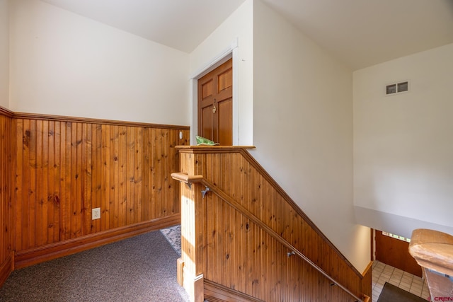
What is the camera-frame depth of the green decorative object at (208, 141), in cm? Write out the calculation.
Opposite edges: (195, 136), (218, 144)
True size parallel to the image plane ≈ 20.7 cm
Size in the image = √((218 − 195)² + (144 − 136)²) = 24 px
Focal length ≈ 180 px
Distance from the camera = focal length × true size / size in the image = 180 × 20.7 / 24 = 155.2 cm
